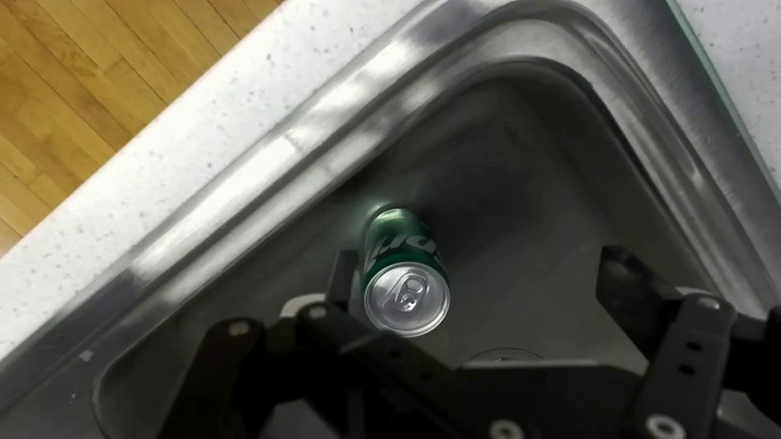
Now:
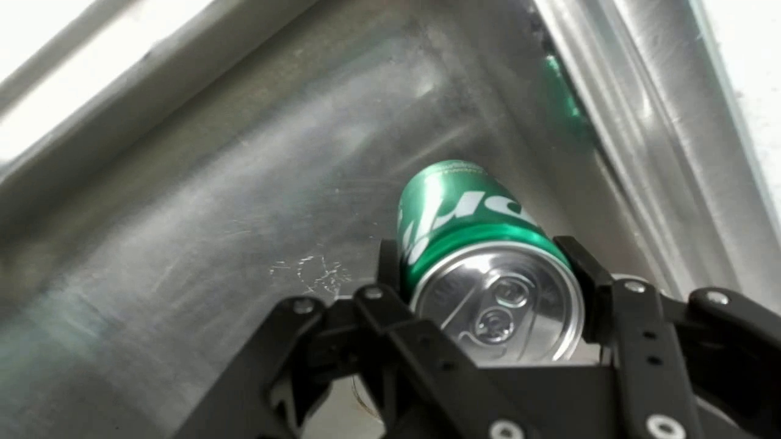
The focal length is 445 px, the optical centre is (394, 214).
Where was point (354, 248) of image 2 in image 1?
hidden
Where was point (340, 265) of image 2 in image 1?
hidden
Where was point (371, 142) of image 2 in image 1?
[462, 207]
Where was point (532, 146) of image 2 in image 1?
[596, 199]
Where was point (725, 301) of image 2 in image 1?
on the gripper
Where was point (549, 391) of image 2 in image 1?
on the gripper
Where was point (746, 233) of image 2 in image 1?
out of view
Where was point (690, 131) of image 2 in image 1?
[739, 199]
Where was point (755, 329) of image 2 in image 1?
on the gripper
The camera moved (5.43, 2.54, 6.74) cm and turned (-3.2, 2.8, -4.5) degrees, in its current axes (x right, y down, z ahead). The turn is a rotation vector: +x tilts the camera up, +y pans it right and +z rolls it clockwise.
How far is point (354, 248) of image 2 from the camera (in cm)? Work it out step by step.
Match in image 1: hidden, so can't triangulate
Depth ≈ 33.2 cm
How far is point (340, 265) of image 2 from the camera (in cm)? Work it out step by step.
Match in image 1: hidden, so can't triangulate
Depth ≈ 33.7 cm
